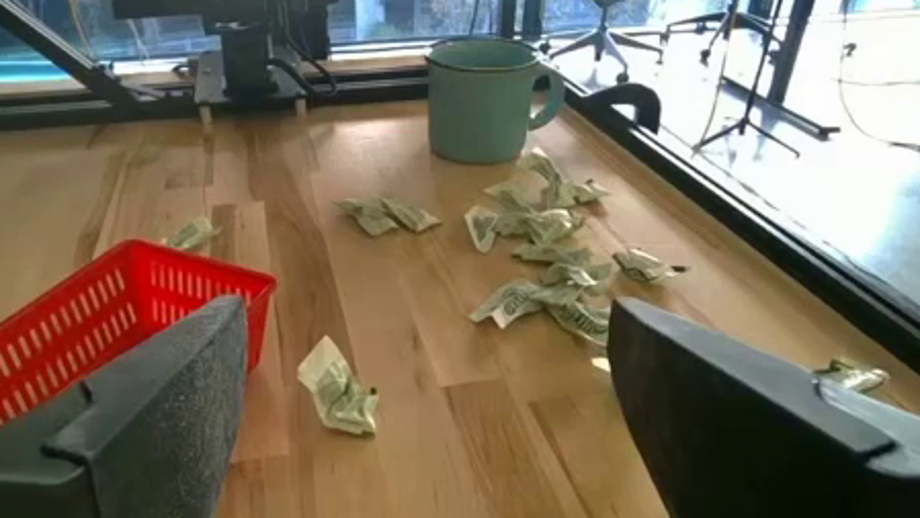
Query: Would the gripper fingertips undershoot the stray sachet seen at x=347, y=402 given a forward move of 4 inches? Answer yes or no.
Result: yes
Query: In the camera view, which way is the basket seen at x=146, y=285 from the stray sachet: left or right?
Result: left
Query: If the gripper moves 6 inches straight forward, do its fingertips overshoot the position level with the basket seen at x=146, y=285? Answer yes or no.
Result: no
Query: To be placed on the stray sachet, does the basket seen at x=146, y=285 have to go down or up in the frame?
Result: down
